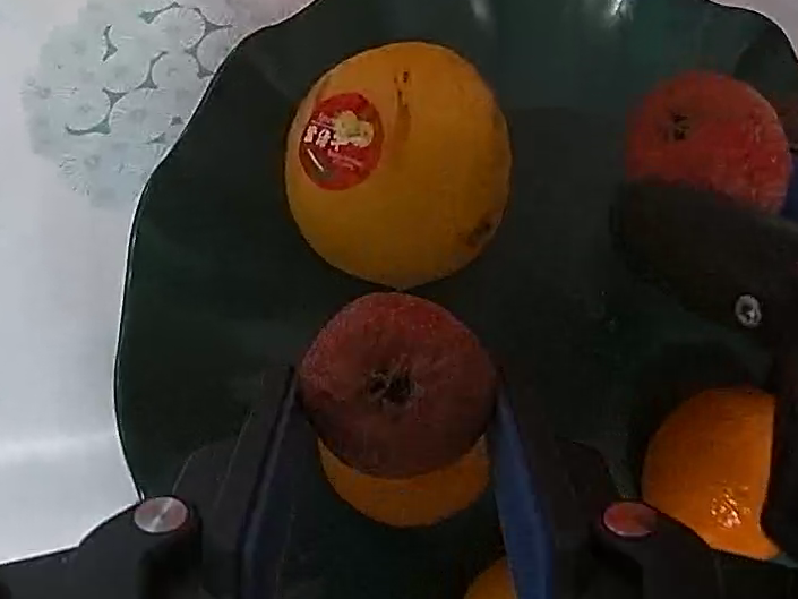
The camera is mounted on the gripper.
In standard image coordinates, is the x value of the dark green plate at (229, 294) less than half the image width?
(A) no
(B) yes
B

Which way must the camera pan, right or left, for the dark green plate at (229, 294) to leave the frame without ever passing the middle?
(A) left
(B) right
B

